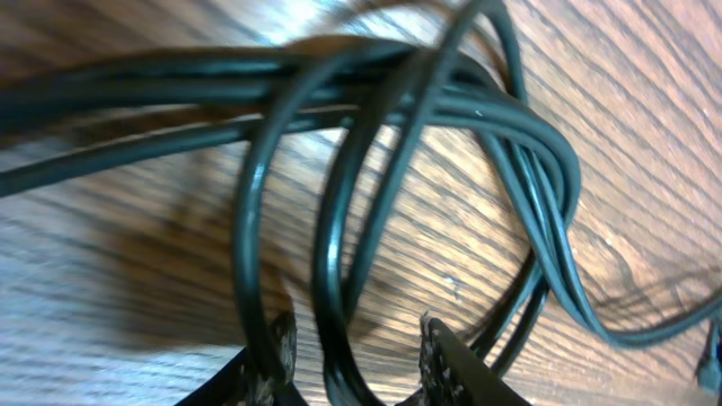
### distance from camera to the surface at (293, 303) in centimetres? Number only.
9.3

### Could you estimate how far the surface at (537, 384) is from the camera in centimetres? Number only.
17.0

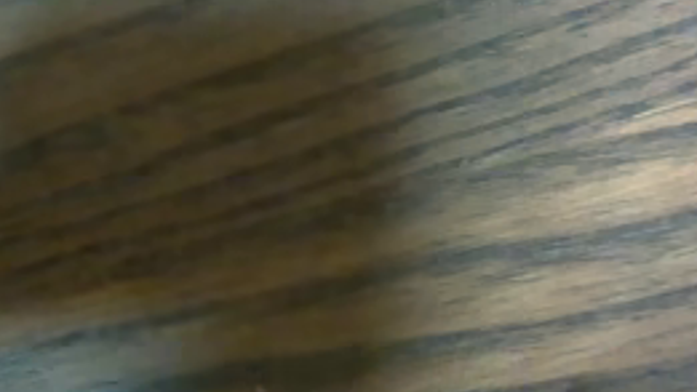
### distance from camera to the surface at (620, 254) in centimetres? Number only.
11.0

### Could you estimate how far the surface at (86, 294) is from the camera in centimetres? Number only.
9.7

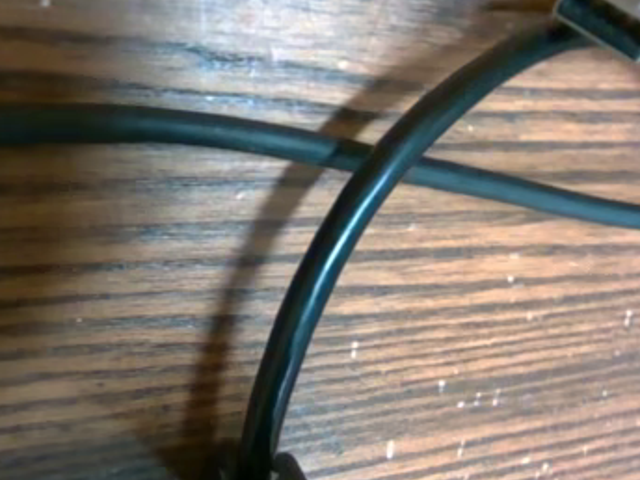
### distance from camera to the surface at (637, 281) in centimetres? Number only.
11.9

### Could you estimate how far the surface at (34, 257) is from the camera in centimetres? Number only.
7.2

